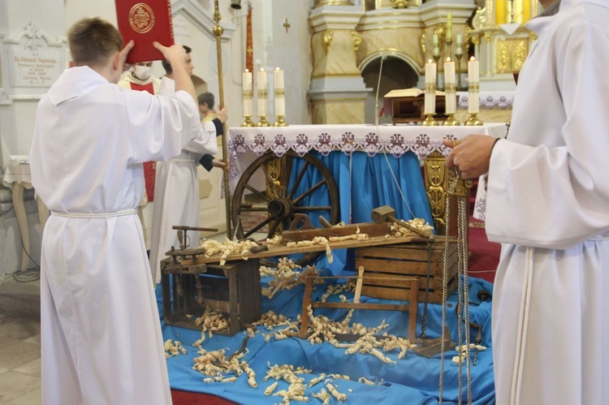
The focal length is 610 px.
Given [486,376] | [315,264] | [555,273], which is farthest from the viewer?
[315,264]

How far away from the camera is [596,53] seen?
1505 millimetres

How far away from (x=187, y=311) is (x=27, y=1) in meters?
3.46

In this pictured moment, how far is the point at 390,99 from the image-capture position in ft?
17.9

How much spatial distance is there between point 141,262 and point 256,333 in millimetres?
1321

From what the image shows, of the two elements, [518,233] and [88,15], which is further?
[88,15]

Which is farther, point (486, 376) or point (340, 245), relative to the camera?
point (340, 245)

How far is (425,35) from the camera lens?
9969 mm

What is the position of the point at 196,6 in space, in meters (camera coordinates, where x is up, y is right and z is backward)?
(2.49, -1.38, -7.70)

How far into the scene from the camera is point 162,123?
2602 mm

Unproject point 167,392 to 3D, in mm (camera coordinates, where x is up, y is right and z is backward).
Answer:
(-854, -615, -2725)

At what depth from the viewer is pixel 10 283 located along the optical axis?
514 centimetres

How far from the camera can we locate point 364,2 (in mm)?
10516

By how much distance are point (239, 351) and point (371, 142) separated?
1.88 meters

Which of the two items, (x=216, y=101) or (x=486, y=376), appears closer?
(x=486, y=376)

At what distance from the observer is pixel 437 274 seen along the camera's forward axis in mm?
3801

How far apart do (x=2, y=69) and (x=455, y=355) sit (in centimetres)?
457

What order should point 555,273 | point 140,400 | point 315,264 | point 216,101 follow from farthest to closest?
point 216,101
point 315,264
point 140,400
point 555,273

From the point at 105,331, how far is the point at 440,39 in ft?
27.4

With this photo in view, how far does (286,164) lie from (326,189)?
419 mm

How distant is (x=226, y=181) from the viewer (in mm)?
4871

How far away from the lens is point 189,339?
152 inches

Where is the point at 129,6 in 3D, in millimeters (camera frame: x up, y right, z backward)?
(953, -848, -2939)
